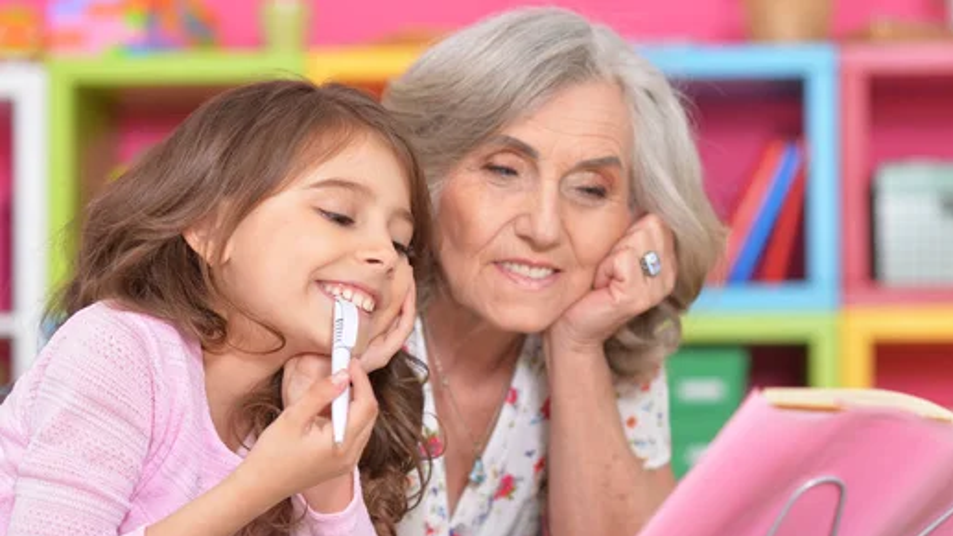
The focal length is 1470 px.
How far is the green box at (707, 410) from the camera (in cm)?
288.7
